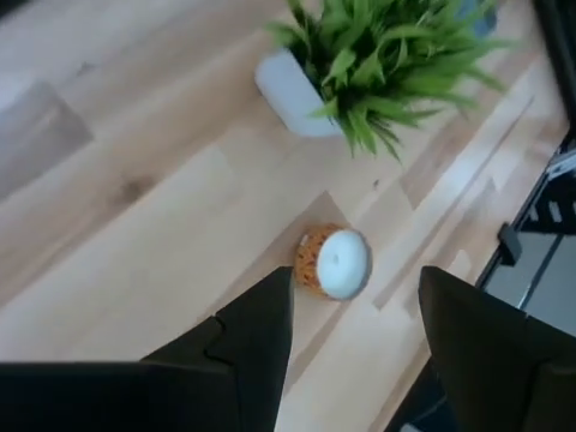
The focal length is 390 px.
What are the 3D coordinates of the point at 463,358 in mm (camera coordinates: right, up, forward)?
(37, -30, 77)

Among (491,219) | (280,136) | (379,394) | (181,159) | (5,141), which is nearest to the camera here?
(5,141)

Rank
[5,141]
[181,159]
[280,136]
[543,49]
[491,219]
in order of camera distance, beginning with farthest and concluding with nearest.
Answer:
[543,49]
[491,219]
[280,136]
[181,159]
[5,141]

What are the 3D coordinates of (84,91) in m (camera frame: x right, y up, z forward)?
(-0.121, 0.075, 0.245)

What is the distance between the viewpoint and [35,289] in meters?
0.235

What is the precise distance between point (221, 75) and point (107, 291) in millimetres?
167

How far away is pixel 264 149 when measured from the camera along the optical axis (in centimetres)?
30.7

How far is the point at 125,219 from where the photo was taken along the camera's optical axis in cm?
25.8

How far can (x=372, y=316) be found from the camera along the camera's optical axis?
37.2 cm

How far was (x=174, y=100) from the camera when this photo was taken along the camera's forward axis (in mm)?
272

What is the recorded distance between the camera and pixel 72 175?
0.797ft

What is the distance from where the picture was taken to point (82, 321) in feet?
0.811

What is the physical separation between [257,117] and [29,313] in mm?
194

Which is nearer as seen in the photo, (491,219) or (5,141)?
(5,141)

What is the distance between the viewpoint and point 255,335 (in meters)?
0.068

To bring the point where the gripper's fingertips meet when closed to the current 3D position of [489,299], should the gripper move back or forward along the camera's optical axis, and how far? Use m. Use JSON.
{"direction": "back", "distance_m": 0.028}

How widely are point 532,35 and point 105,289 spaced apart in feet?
2.034

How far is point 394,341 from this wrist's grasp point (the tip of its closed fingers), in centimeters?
31.4

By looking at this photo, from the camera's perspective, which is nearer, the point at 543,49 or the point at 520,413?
the point at 520,413

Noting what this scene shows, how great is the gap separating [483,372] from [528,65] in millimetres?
597

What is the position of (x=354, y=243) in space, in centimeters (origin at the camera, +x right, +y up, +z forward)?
(5.5, -2.2, 31.5)

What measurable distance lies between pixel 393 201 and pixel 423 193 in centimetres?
4.7

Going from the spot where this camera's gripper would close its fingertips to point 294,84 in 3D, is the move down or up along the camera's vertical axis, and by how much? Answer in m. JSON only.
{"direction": "up", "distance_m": 0.105}

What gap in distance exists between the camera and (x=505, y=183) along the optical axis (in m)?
0.493

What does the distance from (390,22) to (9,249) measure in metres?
0.242

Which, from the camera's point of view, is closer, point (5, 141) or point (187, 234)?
point (5, 141)

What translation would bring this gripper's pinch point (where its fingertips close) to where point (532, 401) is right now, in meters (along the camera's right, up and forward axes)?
(0.017, -0.008, -0.052)
